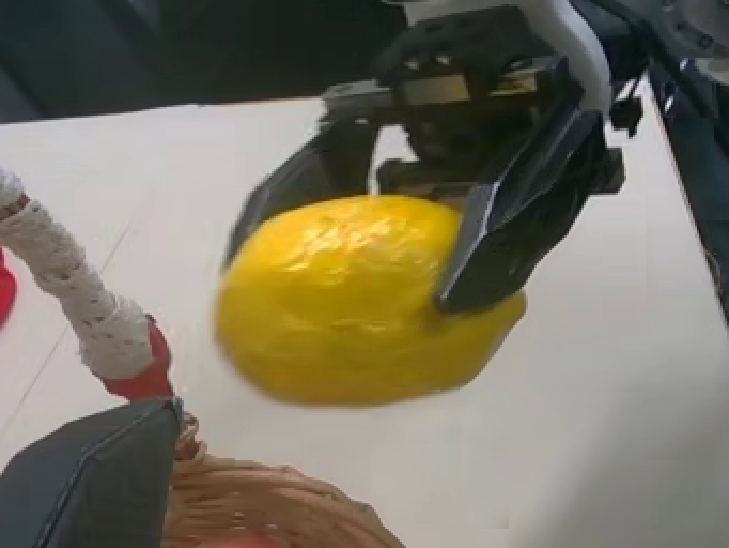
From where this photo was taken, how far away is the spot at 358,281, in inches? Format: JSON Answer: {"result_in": 6.9}
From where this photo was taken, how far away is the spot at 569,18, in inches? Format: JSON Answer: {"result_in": 9.2}
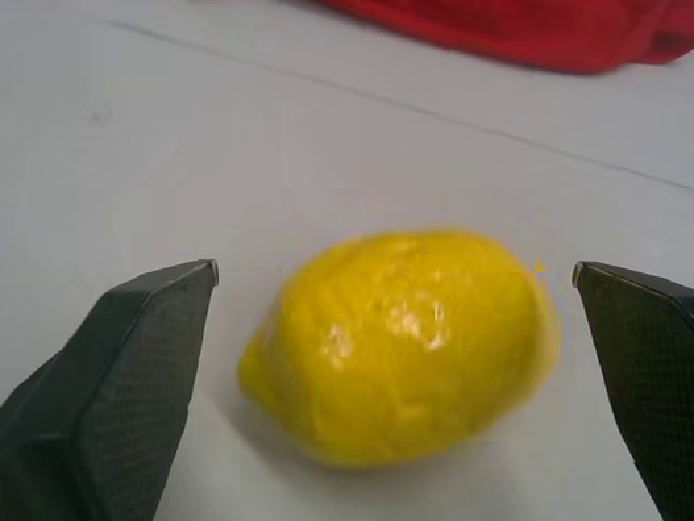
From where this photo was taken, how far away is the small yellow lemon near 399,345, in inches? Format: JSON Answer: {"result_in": 4.1}
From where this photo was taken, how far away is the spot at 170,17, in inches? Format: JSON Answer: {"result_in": 11.0}
